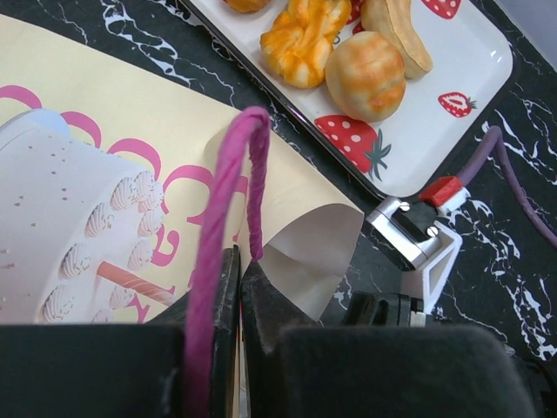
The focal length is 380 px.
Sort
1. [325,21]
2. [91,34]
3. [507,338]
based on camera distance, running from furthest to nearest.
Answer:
1. [507,338]
2. [325,21]
3. [91,34]

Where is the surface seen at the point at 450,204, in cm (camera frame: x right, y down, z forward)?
(9.0, -0.2, 20.6)

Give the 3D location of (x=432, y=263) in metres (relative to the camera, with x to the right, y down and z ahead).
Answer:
(0.081, 0.029, 0.207)

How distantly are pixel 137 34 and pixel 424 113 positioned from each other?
0.299 metres

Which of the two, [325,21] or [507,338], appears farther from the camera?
[507,338]

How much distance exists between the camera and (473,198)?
41.5cm

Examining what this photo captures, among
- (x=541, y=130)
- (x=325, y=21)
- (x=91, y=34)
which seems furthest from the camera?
(x=541, y=130)

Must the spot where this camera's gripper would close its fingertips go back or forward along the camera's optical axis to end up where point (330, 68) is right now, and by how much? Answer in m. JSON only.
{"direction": "forward", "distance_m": 0.204}

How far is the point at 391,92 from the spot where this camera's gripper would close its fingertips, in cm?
26.3

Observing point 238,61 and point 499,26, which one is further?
point 499,26

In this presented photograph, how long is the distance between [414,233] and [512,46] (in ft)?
1.211

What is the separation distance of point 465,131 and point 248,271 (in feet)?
1.239

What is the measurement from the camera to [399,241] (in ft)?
0.723

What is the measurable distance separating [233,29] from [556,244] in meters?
0.413

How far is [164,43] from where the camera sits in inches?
13.48

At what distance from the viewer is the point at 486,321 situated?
1.287 ft

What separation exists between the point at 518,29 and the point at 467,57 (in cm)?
10.1

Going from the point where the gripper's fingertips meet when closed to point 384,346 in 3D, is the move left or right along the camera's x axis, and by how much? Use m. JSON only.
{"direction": "right", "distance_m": 0.025}

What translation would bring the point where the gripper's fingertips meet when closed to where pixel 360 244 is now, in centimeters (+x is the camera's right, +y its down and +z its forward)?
(9.3, 1.3, 21.8)

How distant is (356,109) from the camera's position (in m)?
0.354

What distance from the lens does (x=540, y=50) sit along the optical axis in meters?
0.489

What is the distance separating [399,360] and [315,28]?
373 mm

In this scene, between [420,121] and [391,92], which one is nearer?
[391,92]

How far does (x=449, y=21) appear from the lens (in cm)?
44.5

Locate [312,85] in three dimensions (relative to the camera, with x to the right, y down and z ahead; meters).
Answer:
(0.031, -0.116, 0.360)

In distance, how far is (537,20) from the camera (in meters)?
0.503

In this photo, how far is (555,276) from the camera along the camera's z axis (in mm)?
429
